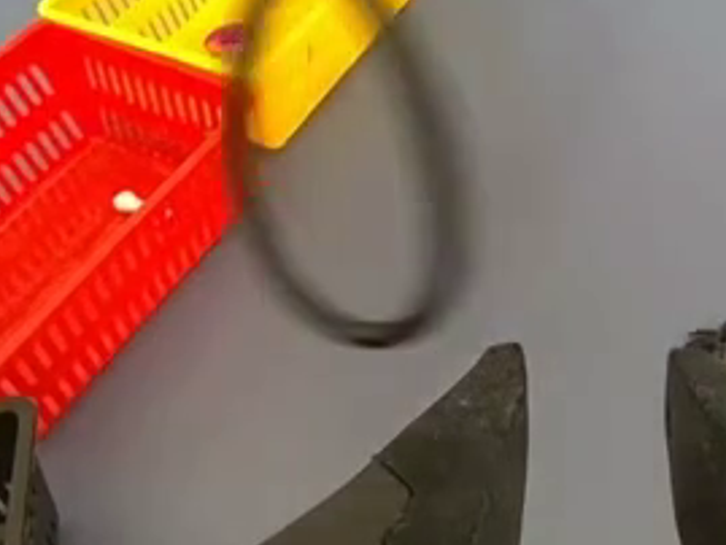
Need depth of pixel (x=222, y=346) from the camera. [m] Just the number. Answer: 0.337
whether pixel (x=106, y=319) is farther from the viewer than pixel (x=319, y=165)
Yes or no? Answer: no
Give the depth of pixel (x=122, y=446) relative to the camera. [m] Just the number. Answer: 0.319
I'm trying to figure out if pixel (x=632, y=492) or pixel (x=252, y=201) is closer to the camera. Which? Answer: pixel (x=632, y=492)
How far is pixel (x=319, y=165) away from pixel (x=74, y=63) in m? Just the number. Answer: 0.110
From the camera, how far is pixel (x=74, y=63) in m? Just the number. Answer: 0.385
